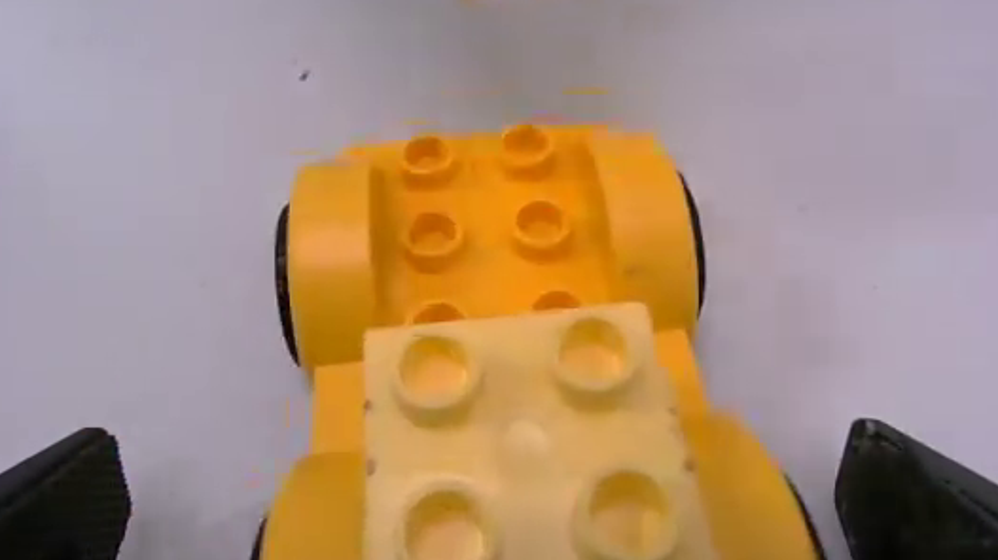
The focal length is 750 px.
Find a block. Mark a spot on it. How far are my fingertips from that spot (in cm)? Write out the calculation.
Where the fingertips would meet: at (479, 466), depth ~ 9.5 cm
Block: at (536, 507), depth ~ 7.0 cm
Ahead = object depth - fingertip depth = 7.0 - 9.5 = -2.5 cm
Right of the fingertips ~ 0.5 cm
Down from the fingertips ~ -0.5 cm
Straight-line distance = sqrt(ahead**2 + right**2 + down**2) = sqrt((-2.5)**2 + 0.5**2 + (-0.5)**2) = 2.6 cm
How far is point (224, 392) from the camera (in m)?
0.122
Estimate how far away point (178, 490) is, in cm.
11.1
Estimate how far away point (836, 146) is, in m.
0.152
